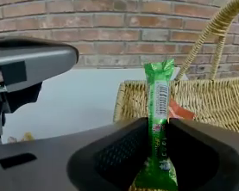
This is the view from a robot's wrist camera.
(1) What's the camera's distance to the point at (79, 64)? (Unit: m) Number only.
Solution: 0.590
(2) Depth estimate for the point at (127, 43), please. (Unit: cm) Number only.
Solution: 51.1
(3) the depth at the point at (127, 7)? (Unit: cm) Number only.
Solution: 41.1
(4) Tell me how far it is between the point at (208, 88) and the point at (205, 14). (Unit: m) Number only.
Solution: 0.459
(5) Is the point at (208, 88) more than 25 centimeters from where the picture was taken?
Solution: no
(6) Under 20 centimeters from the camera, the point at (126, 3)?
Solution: no
